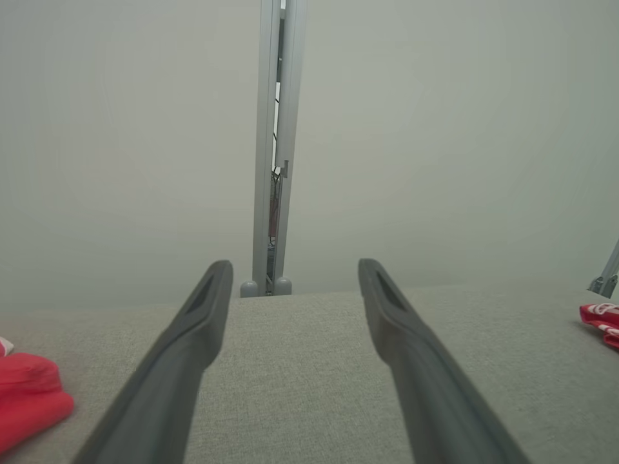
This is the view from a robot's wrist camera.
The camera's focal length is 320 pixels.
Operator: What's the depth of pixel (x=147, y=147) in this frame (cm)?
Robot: 54.1cm
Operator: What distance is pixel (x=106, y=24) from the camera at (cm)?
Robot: 46.9cm
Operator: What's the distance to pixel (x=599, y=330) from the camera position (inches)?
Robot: 15.4in
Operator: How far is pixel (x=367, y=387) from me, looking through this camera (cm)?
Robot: 26.1cm
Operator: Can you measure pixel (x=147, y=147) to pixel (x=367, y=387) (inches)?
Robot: 20.1in
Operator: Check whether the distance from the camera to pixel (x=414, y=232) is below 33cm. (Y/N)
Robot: N
